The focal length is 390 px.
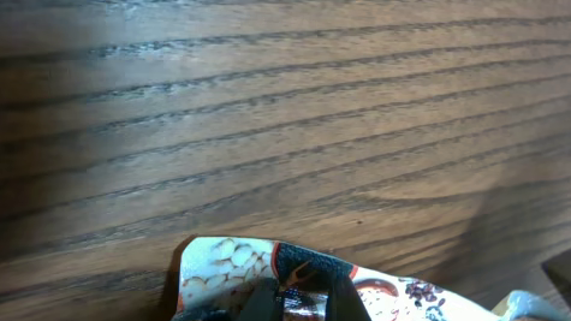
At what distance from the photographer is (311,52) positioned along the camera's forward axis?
3.63 inches

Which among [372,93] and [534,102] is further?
[534,102]

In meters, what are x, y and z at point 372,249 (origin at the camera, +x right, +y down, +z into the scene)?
(0.026, 0.026, 0.116)

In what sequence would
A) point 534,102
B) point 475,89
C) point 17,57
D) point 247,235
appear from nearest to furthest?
point 17,57
point 247,235
point 475,89
point 534,102

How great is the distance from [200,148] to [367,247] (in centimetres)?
6.0

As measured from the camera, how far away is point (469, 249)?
0.145 metres

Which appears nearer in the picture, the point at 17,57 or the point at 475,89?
the point at 17,57

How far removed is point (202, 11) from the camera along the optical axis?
3.02 inches

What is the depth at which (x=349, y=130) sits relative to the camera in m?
0.103

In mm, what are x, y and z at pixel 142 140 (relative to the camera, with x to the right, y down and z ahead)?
(-28, -4, 75)

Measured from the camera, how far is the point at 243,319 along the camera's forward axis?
0.071 metres

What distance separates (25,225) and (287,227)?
55mm

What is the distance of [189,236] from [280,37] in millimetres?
48

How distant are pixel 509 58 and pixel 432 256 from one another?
7.5cm

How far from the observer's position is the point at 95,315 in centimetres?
7.6

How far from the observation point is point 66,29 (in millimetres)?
65

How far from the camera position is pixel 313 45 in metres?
0.092

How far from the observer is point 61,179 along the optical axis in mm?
68

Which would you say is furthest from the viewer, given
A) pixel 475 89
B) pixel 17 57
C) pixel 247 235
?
pixel 475 89

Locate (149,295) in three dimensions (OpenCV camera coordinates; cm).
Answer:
(-2.8, 2.8, 8.1)

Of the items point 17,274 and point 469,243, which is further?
point 469,243

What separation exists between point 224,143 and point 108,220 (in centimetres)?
2.7

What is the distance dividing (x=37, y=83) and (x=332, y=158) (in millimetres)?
66
